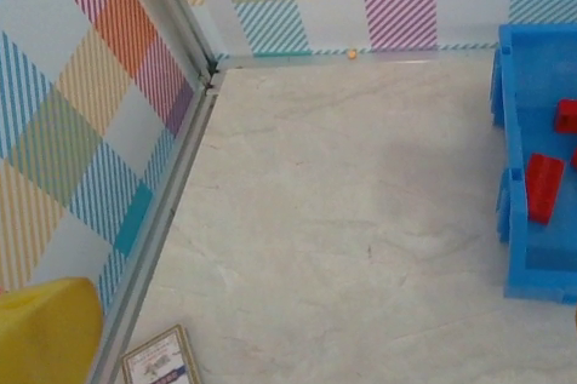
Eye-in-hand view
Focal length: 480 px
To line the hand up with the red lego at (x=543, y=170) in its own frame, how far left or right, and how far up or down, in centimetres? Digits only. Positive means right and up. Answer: (20.2, -16.9)
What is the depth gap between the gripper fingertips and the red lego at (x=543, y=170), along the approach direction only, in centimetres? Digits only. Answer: 32.2
